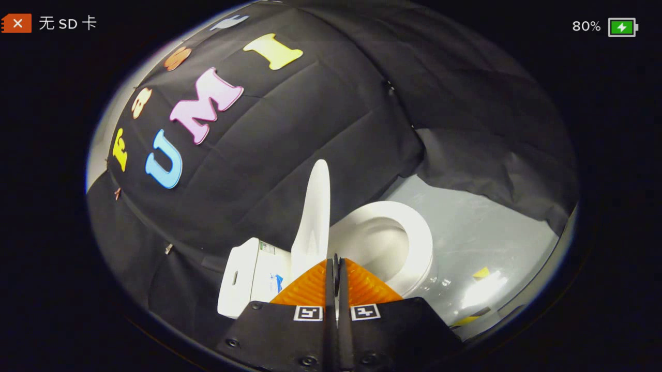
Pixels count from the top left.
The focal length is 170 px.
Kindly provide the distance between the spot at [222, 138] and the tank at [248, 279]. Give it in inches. Close to 25.6 in.
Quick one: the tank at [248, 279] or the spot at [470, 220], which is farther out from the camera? That would be the spot at [470, 220].
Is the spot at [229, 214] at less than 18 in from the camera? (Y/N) N.
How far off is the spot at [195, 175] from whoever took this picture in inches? 25.1 in.
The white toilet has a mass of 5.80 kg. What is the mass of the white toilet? 5.80 kg
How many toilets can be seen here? There is one toilet.
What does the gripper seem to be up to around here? Possibly handling a toilet's lid or seat
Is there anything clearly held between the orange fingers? No, nothing is clearly held between the orange fingers, which look nearly closed.
